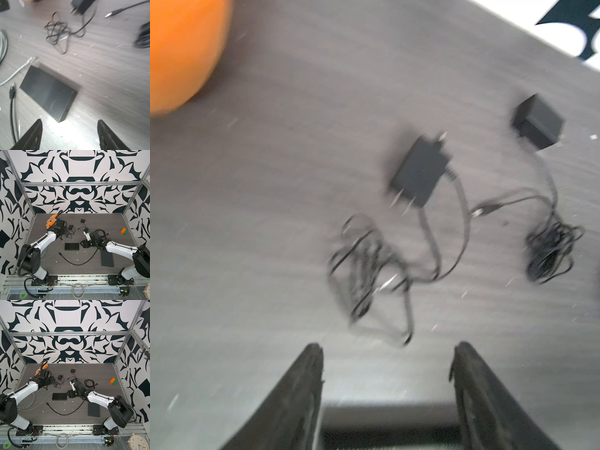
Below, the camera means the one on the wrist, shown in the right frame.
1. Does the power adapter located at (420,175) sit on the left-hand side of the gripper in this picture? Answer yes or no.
no
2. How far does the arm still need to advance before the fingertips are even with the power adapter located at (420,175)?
Close to 0.162 metres.
